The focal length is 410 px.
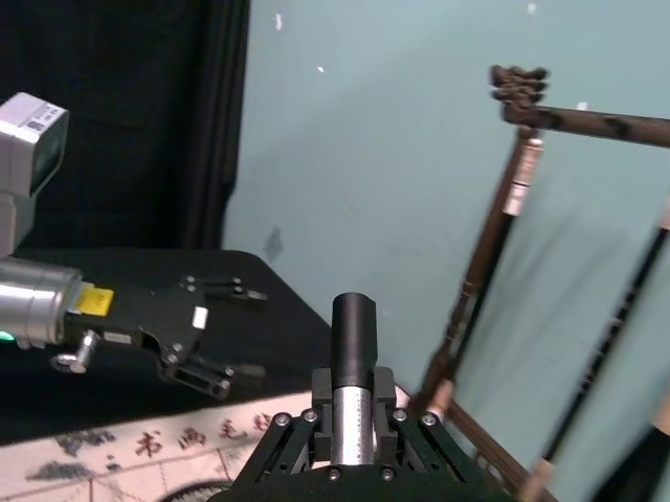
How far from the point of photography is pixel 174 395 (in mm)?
424

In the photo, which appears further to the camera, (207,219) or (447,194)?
(207,219)

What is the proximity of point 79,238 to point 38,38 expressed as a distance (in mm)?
374

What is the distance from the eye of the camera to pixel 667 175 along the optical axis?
31.0 centimetres

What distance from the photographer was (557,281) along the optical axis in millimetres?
374

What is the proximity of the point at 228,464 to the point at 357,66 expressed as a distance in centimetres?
53.9

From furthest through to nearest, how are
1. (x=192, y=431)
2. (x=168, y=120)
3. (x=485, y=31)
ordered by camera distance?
(x=168, y=120) > (x=485, y=31) > (x=192, y=431)

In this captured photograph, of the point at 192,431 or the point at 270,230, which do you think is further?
the point at 270,230

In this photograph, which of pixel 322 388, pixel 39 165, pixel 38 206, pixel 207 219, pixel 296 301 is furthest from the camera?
pixel 207 219

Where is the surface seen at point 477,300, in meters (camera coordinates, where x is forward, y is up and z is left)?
(0.301, -0.036, -0.106)

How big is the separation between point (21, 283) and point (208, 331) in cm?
29.1

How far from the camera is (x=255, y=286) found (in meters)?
0.72

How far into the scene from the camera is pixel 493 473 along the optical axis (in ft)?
0.99

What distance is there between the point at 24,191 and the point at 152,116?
2.354ft

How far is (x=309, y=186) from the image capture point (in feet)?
2.33

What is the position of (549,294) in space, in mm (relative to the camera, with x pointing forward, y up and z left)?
(380, -40, -201)

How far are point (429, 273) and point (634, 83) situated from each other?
0.876ft

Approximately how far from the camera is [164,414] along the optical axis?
39.8 centimetres

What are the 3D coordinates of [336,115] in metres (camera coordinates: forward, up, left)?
(0.647, 0.213, -0.007)

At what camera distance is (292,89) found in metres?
0.75

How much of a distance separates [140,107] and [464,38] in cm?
65.9

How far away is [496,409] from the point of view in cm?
41.9

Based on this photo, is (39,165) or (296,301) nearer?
(39,165)
